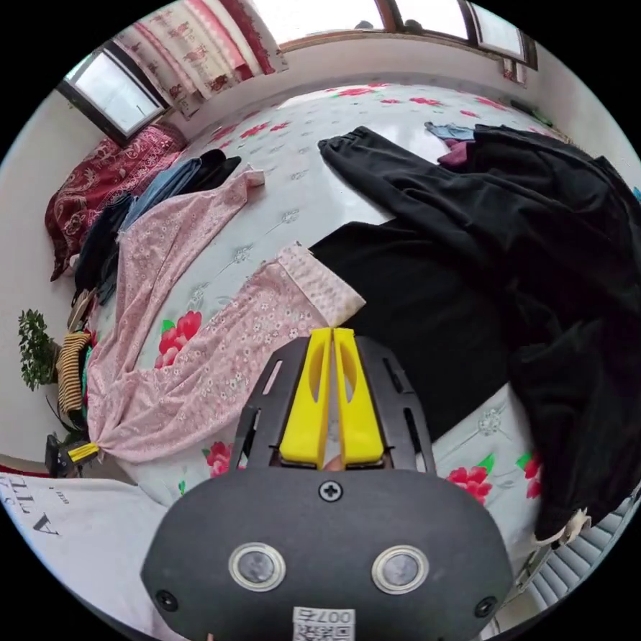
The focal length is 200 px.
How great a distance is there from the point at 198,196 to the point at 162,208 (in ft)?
0.345

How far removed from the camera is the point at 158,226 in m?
0.402

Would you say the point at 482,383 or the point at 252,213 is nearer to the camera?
the point at 482,383

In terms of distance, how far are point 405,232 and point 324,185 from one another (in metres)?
0.218

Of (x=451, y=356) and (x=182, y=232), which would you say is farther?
(x=182, y=232)

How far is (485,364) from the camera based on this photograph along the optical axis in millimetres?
197

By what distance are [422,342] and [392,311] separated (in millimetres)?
54

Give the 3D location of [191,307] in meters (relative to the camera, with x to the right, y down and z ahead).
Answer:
(-0.265, -0.030, 0.366)

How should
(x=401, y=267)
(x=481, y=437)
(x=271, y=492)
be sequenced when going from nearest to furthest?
(x=271, y=492) < (x=481, y=437) < (x=401, y=267)

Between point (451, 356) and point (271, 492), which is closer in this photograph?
point (271, 492)

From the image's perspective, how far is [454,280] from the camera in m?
0.238

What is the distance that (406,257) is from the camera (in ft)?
0.875

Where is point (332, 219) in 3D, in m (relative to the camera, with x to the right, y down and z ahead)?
(0.020, -0.178, 0.334)

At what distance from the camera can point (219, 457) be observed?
0.251 metres

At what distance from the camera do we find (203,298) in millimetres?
362

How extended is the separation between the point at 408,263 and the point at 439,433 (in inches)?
8.85

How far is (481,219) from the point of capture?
21.3cm

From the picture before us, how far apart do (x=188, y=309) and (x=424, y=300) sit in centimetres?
42.7

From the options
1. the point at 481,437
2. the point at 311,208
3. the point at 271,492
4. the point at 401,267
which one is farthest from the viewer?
the point at 311,208

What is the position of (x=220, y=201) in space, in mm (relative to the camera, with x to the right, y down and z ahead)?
(-270, -328, 463)

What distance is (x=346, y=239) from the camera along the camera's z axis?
0.300m

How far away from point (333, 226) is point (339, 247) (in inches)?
2.14

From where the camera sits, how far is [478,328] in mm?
213
